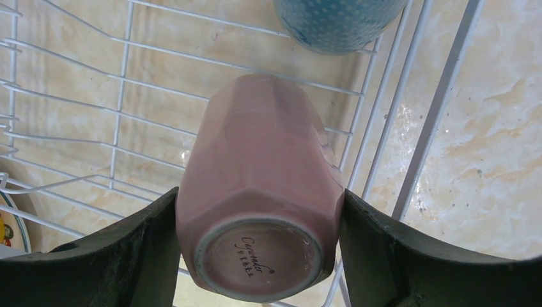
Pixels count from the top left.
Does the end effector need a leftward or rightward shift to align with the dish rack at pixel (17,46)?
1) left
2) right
1
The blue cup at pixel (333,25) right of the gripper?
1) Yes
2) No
1
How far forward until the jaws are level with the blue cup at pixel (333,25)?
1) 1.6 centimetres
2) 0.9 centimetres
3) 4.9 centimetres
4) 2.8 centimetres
3
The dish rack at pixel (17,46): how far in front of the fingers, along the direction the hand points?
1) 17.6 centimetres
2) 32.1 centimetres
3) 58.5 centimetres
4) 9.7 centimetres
1
